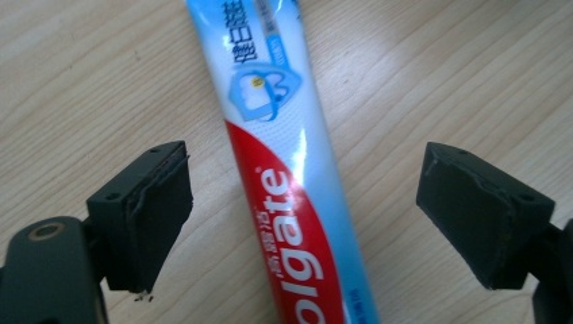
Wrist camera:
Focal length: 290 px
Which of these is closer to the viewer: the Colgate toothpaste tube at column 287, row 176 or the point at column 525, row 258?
The point at column 525, row 258
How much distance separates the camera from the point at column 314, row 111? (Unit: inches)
5.0 inches
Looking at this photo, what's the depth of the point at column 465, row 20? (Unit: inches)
6.0 inches
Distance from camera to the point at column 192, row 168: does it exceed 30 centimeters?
Nope
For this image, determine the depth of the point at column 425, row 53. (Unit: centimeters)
15.1 centimeters
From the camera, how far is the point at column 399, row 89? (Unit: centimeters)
14.8 centimeters
